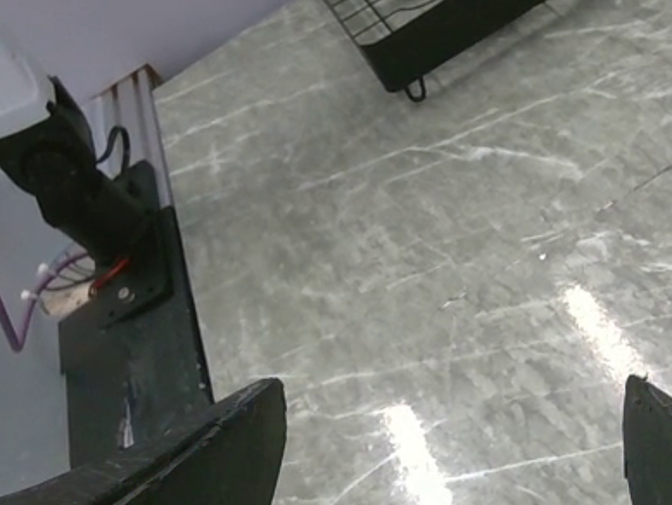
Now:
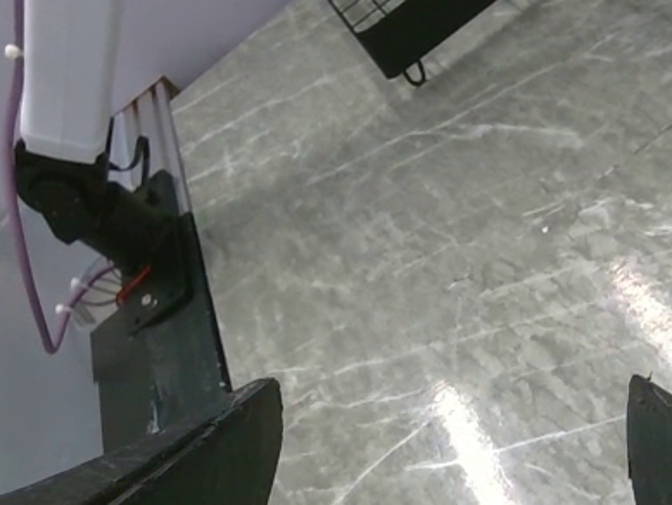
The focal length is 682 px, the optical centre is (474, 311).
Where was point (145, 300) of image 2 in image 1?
[123, 293]
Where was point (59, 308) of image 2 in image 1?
[25, 294]
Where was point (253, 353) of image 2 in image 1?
[236, 356]
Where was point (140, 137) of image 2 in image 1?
[117, 126]
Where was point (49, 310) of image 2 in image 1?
[10, 296]
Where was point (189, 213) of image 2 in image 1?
[170, 207]
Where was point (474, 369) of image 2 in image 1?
[467, 388]
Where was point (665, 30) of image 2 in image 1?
[667, 73]
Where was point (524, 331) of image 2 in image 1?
[518, 354]
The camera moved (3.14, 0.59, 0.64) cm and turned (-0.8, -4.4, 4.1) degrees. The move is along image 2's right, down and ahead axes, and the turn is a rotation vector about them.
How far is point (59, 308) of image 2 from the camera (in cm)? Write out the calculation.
In image 1: (25, 294)
Lens distortion: small
With the camera's turn undone = (25, 294) rotated by (0.8, 4.4, -4.1) degrees = (96, 314)
Parallax in x = 96 - 59 = 37 px
Pixels from centre = 96 - 474 = -378 px
Depth = (focal length × move right - pixels from centre × move ahead) / parallax = (682 × 3.14 - (-378) × 0.64) / 37 = (2141.48 - (-241.92)) / 37 = 2383.4 / 37 = 64.4 cm
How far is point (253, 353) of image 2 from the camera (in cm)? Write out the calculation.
In image 1: (236, 356)
Lens distortion: small
With the camera's turn undone = (236, 356) rotated by (0.8, 4.4, -4.1) degrees = (297, 360)
Parallax in x = 297 - 253 = 44 px
Pixels from centre = 297 - 474 = -177 px
Depth = (focal length × move right - pixels from centre × move ahead) / parallax = (682 × 3.14 - (-177) × 0.64) / 44 = (2141.48 - (-113.28)) / 44 = 2254.76 / 44 = 51.2 cm
